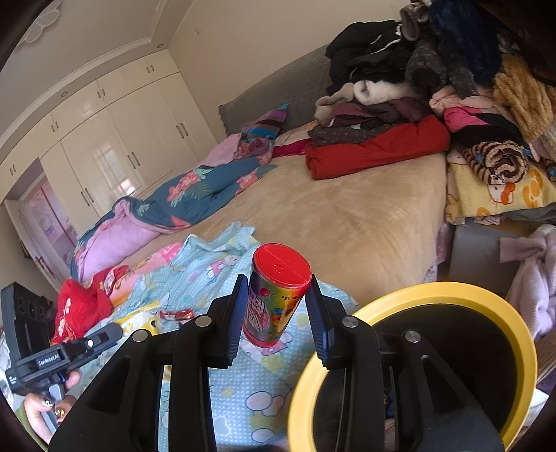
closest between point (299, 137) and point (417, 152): point (417, 152)
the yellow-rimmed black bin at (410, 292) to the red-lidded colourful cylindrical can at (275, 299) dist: 0.192 m
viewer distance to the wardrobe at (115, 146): 2.022 m
